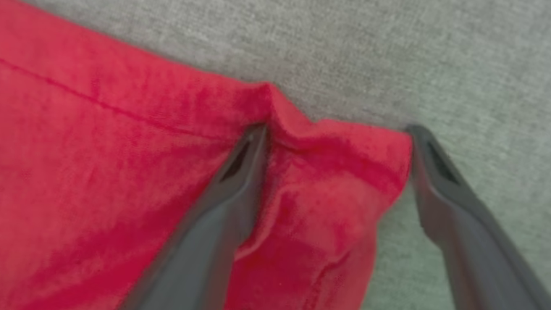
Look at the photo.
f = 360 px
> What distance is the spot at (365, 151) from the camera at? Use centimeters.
As far as I can tell, the spot at (365, 151) is 8.9 centimetres from the camera.
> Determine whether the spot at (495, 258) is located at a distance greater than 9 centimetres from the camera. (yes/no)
No
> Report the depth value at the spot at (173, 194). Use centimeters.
The camera sees the spot at (173, 194) at a depth of 9.4 centimetres.
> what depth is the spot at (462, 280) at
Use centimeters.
In this image, the depth of the spot at (462, 280) is roughly 6.7 centimetres.
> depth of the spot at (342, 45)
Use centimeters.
The z-distance from the camera to the spot at (342, 45) is 8.7 centimetres.
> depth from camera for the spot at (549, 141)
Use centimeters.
Relative to the camera, the spot at (549, 141) sits at a depth of 9.7 centimetres.
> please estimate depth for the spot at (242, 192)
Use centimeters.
In this image, the depth of the spot at (242, 192) is roughly 8.4 centimetres.
